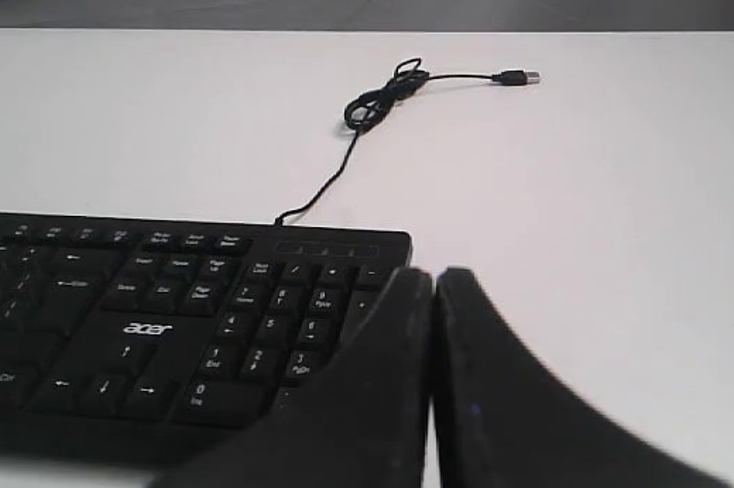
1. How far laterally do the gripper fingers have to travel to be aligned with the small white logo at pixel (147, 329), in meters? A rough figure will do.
0.12m to the left
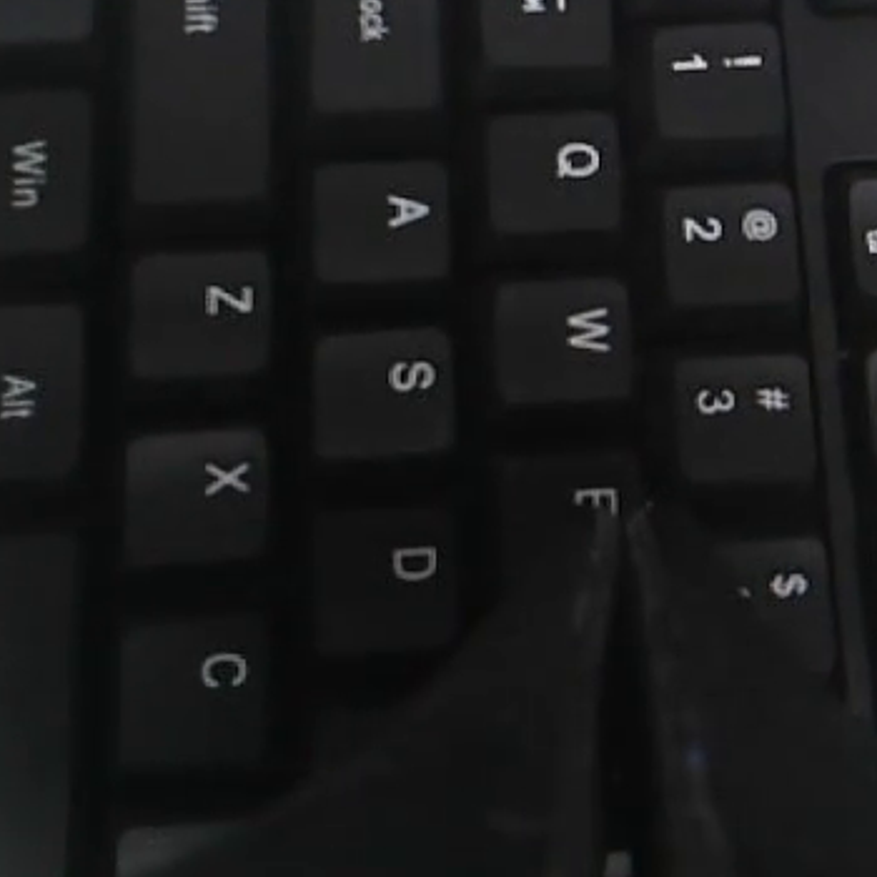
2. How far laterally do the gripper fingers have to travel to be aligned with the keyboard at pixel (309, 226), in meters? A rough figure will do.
0.03m to the left
